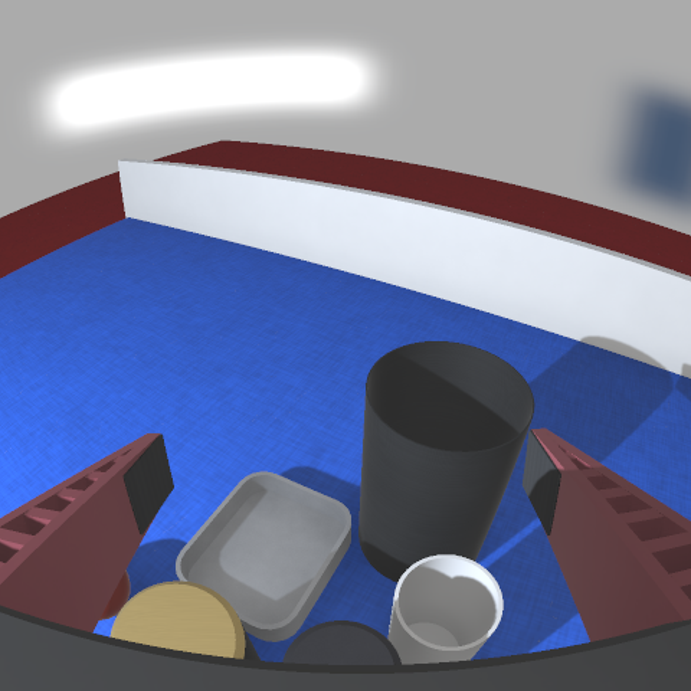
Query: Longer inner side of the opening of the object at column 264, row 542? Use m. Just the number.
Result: 0.119
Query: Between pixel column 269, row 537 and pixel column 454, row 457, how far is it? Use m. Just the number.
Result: 0.199
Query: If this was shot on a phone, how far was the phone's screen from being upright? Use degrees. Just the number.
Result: 35
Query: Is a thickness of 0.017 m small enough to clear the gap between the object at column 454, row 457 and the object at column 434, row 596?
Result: yes
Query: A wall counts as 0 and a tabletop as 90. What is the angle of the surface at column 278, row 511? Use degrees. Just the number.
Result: 90
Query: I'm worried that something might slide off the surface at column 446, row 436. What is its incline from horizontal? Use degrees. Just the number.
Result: 90
